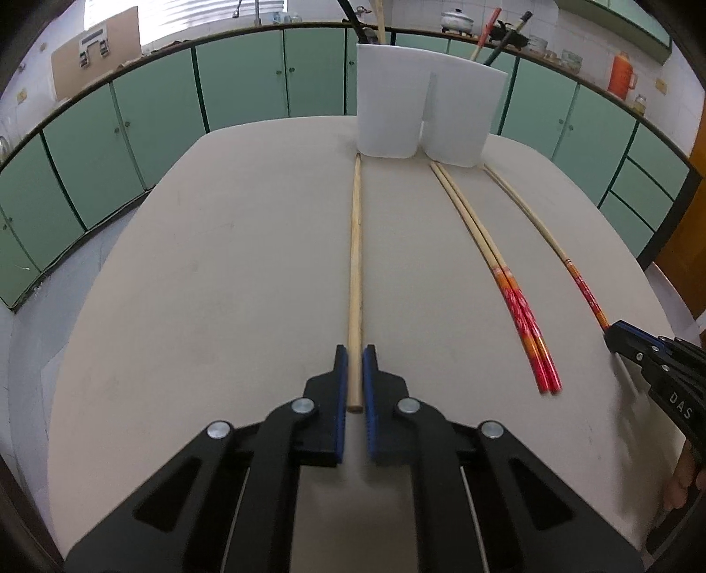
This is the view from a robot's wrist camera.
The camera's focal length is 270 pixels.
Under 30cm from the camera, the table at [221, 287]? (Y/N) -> Y
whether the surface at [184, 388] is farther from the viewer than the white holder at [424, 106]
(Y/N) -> N
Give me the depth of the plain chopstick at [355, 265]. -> Close to 16.3cm.
